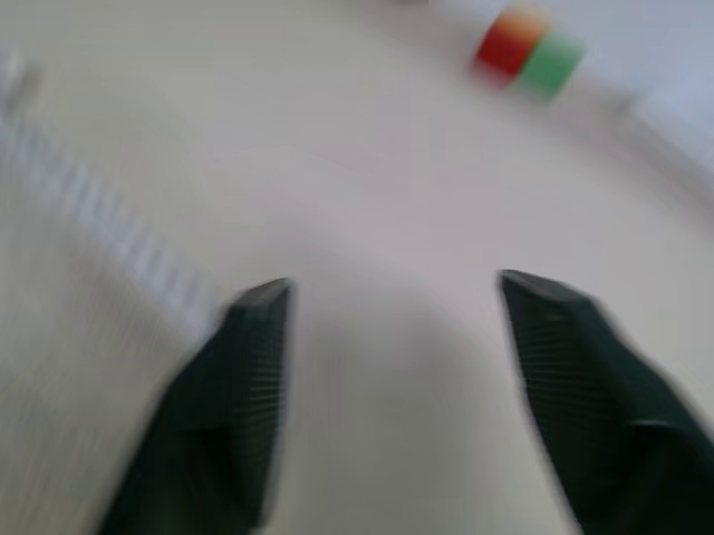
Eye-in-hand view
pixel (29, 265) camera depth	14 centimetres
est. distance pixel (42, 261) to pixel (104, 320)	3 centimetres
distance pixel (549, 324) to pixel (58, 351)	13 centimetres
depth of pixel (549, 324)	8 centimetres
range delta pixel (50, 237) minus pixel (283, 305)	5 centimetres
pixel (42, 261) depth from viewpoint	14 centimetres
